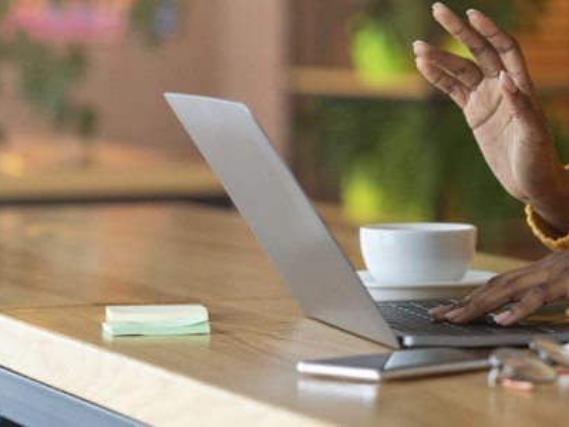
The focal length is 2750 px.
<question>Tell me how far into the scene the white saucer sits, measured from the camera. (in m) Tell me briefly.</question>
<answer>The depth is 2.36 m.</answer>
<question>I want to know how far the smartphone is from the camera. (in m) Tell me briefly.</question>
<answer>It's roughly 1.94 m from the lens.</answer>
